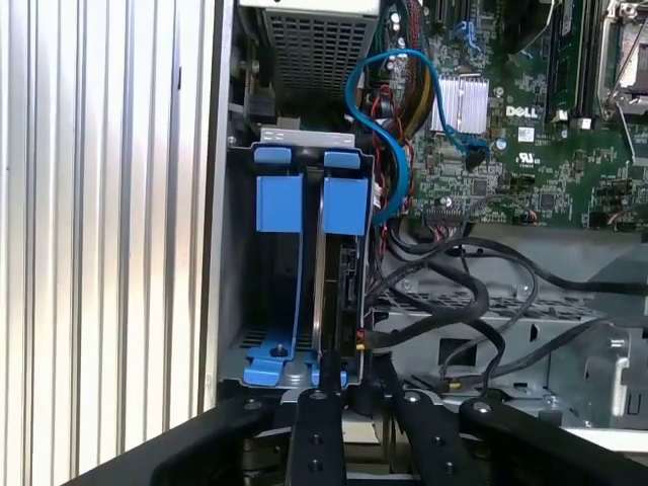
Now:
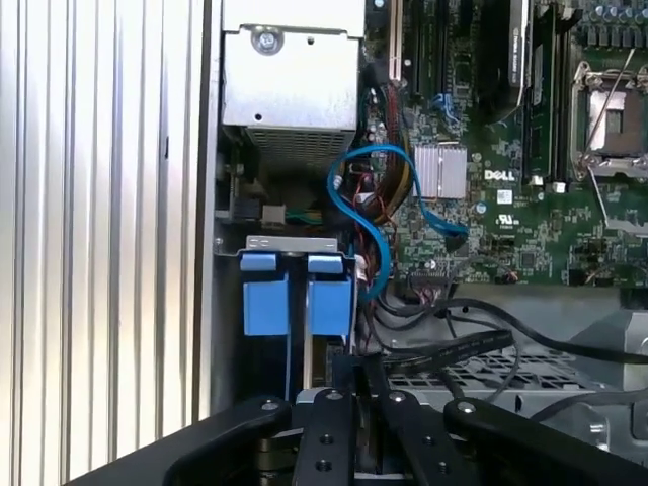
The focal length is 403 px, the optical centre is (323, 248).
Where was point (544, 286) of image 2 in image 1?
[562, 229]
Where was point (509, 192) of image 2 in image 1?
[531, 130]
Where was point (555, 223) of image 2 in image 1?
[578, 163]
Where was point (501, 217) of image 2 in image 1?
[522, 155]
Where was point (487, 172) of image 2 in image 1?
[509, 108]
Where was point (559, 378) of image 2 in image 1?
[576, 314]
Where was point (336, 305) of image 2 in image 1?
[352, 203]
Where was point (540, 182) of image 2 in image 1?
[564, 117]
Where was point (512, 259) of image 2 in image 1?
[531, 200]
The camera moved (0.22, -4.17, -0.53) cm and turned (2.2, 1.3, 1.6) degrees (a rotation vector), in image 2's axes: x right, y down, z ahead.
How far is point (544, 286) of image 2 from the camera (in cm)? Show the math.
In image 1: (562, 229)
Lens distortion: small
With the camera's turn undone = (562, 229) rotated by (-2.2, -1.3, -1.6) degrees = (549, 238)
Parallax in y = 238 - 286 = -48 px
Pixels from centre = 238 - 248 = -10 px
Depth = (focal length * move down - pixels from centre * move ahead) / parallax = (403 * (-4.17) - (-10) * (-0.53)) / (-48) = (-1680.51 - 5.3) / (-48) = -1685.81 / (-48) = 35.1 cm
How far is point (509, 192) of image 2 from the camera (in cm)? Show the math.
In image 1: (531, 130)
Lens distortion: small
With the camera's turn undone = (531, 130) rotated by (-2.2, -1.3, -1.6) degrees = (514, 142)
Parallax in y = 142 - 192 = -50 px
Pixels from centre = 142 - 248 = -106 px
Depth = (focal length * move down - pixels from centre * move ahead) / parallax = (403 * (-4.17) - (-106) * (-0.53)) / (-50) = (-1680.51 - 56.18) / (-50) = -1736.69 / (-50) = 34.7 cm
